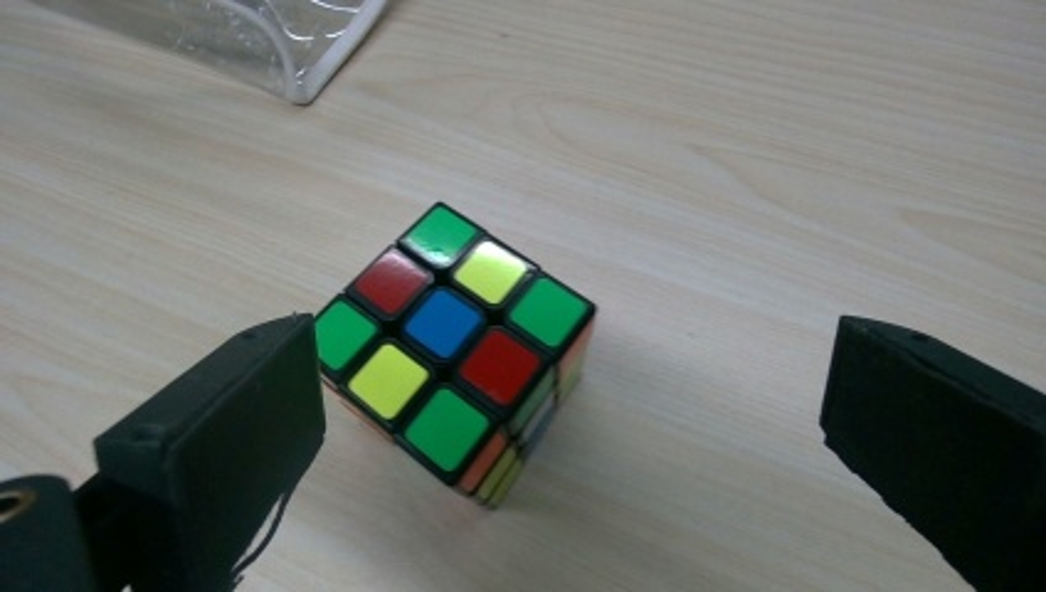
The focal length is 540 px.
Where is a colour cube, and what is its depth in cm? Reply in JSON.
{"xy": [455, 329], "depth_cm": 13.1}
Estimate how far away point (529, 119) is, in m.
0.242
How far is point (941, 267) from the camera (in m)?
0.199
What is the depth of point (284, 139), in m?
0.242
